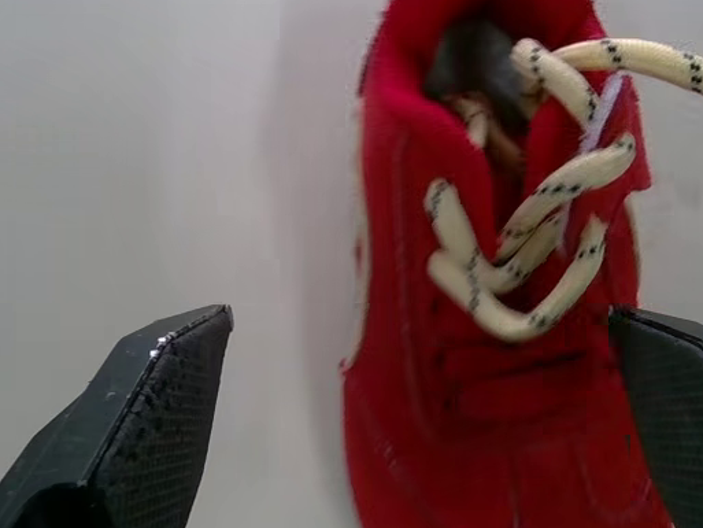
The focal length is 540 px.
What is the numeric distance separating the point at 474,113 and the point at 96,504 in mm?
100

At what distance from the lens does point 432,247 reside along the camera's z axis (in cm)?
10.5

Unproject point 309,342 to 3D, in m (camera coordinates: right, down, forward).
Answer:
(-0.011, 0.021, 0.144)

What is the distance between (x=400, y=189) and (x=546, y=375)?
0.048 metres

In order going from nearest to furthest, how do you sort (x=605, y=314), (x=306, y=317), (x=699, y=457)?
1. (x=699, y=457)
2. (x=605, y=314)
3. (x=306, y=317)

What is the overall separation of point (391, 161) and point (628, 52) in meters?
0.048

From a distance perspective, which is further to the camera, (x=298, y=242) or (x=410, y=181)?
(x=298, y=242)

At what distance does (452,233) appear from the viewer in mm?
102

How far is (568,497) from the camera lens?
111 mm

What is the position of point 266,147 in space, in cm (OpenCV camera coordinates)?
(-2.4, -3.4, 15.8)

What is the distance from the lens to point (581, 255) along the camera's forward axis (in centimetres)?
10.0

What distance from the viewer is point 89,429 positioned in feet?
0.202

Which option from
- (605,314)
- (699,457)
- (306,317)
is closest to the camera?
(699,457)

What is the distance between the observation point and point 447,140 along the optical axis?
10.2 centimetres

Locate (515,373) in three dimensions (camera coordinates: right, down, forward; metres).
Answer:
(0.034, 0.023, 0.111)

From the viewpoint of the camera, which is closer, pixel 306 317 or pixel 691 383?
pixel 691 383

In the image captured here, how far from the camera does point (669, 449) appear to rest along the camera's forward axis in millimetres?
79

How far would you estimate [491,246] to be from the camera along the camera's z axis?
0.327ft

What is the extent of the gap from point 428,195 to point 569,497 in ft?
0.231

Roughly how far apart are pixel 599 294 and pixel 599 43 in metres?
0.047

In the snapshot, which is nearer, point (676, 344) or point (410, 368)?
point (676, 344)

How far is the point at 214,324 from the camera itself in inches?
3.65

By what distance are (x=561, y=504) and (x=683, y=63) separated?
0.090 m
